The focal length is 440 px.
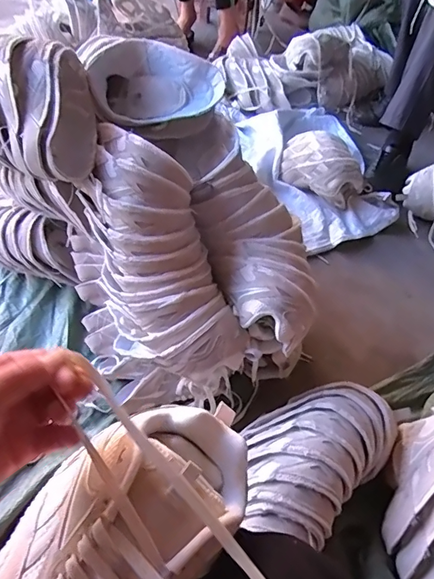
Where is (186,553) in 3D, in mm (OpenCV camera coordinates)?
(-19, 167, 275)

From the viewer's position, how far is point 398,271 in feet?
3.709

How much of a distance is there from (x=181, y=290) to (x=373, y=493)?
0.439m

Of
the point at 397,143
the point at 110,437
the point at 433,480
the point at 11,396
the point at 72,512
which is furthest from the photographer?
the point at 397,143

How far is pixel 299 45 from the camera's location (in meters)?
1.470

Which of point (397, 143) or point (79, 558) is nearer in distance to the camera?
point (79, 558)

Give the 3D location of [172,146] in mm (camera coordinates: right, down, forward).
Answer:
(-88, -282, 861)

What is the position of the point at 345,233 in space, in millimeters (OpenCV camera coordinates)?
(342, -150, 1157)

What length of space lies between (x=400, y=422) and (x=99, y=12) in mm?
1456

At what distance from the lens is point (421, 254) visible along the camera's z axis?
116.1cm

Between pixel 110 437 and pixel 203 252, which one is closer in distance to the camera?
pixel 110 437

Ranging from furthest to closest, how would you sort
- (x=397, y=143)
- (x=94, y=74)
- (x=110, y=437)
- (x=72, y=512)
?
1. (x=397, y=143)
2. (x=94, y=74)
3. (x=110, y=437)
4. (x=72, y=512)

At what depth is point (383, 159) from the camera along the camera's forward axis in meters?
1.282

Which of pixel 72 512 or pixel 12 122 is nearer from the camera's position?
pixel 72 512

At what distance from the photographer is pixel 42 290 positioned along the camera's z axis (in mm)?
978

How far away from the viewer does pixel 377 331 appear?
0.928 metres

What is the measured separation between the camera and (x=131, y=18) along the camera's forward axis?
1.484 m

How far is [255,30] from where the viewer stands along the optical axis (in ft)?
6.381

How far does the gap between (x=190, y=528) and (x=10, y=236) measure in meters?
0.801

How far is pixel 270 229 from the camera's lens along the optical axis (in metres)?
0.722

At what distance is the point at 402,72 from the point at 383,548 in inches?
48.20

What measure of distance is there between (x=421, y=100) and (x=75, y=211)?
102.2 cm

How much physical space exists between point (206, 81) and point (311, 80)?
926mm
